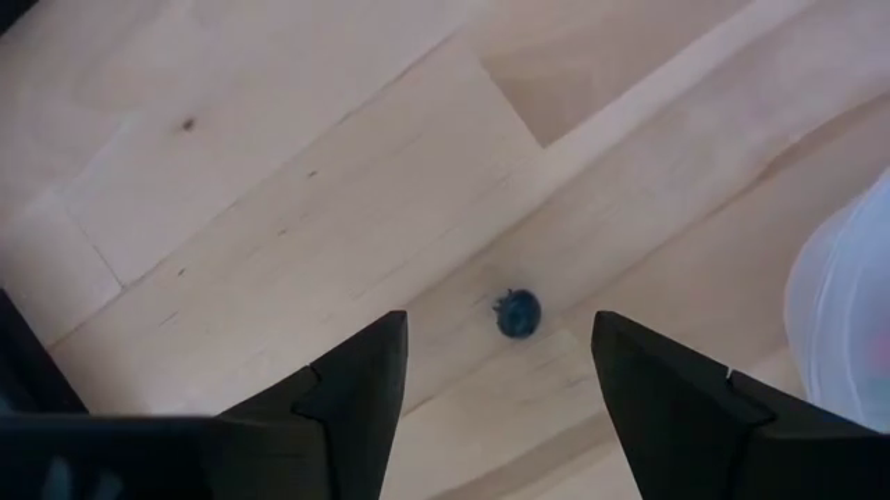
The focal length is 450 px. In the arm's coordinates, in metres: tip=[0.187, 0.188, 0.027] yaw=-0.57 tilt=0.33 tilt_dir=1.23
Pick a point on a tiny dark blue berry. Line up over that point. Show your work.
Tiny dark blue berry: at (518, 306)
Where the gripper would land: (489, 309)
Error right in the image ≈ 0.010 m
Error up in the image ≈ 0.001 m
Image right, in the arm's axes = (cos(yaw), sin(yaw)) = (cos(-0.57), sin(-0.57)) = (0.842, -0.540)
Image up, in the arm's axes = (-sin(yaw), cos(yaw)) = (0.540, 0.842)
Move = error right · image right + error up · image up = 0.010 · (0.842, -0.540) + 0.001 · (0.540, 0.842) = (0.009, -0.005) m
Goal = tip + move = (0.187, 0.188) + (0.009, -0.005) = (0.196, 0.183) m
Distance to move = √(0.009² + (-0.005)²) = 0.010 m
Lined up before the move (within 0.02 m)? 0.010 < 0.02, so yes
